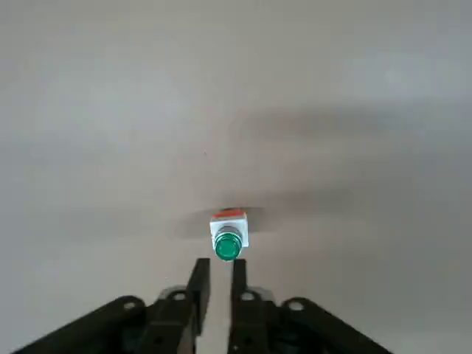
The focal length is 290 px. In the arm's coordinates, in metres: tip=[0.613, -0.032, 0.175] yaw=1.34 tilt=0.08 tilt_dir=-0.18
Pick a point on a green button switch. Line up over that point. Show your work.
Green button switch: pixel (228, 234)
Going straight down, the gripper lands at: (231, 194)
Offset right in the image ≈ -0.001 m
Offset up in the image ≈ -0.021 m
Image right, in the arm's axes = (cos(yaw), sin(yaw)) = (cos(1.34), sin(1.34)) = (0.229, 0.973)
Image up, in the arm's axes = (-sin(yaw), cos(yaw)) = (-0.973, 0.229)
Move = offset right * image right + offset up * image up = -0.001 * (0.229, 0.973) + (-0.021) * (-0.973, 0.229) = (0.020, -0.006) m
Goal = tip + move = (0.613, -0.032) + (0.020, -0.006) = (0.633, -0.038) m
Distance to move = sqrt(0.020^2 + (-0.006)^2) = 0.021 m
Already lined up (within 0.02 m)? 0.021 >= 0.02, so no
